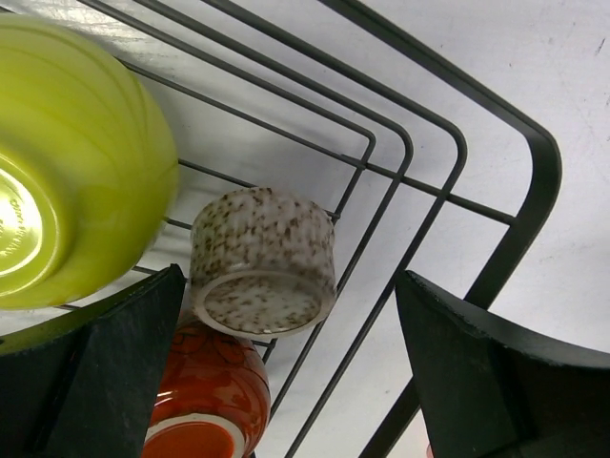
the lime-green bowl at (x=90, y=159) forward offset from the jaw tips along the tool axis	8 mm.
the lime-green bowl at (x=90, y=159) lateral side vs the fingertips	Left.
the speckled cup at (x=261, y=258) depth value	138 mm.
the speckled cup at (x=261, y=258) lateral displacement from the fingertips	Left by 10 mm.
